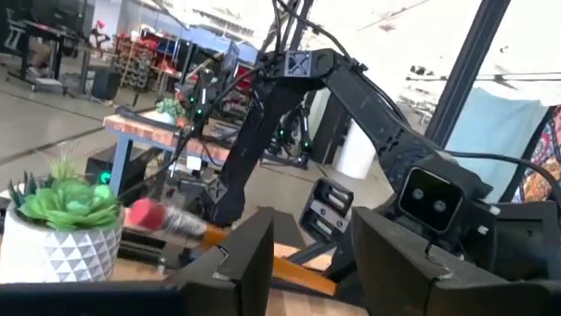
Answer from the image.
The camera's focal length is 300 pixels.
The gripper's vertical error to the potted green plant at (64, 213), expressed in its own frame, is 4.5 in down.
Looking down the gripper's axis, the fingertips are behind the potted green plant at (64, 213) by 8.6 in.
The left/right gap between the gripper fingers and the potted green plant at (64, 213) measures 11.1 in to the left.
